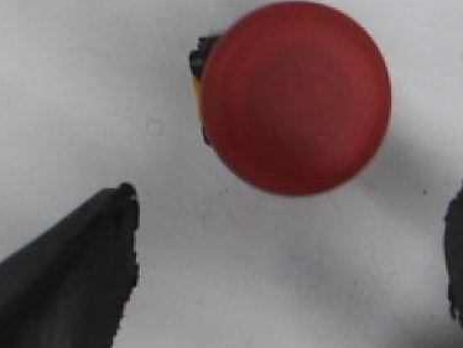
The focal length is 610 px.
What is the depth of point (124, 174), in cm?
18.9
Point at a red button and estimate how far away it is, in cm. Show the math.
Position in the image: (296, 84)
Edge pixels: (296, 1), (296, 195)
Size in the image = 195 - 1 = 194 px
True size ≈ 3.8 cm
Depth = focal length * true size / size in the image = 610 * 3.8 / 194 = 11.9 cm
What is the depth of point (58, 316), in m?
0.084
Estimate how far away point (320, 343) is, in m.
0.203
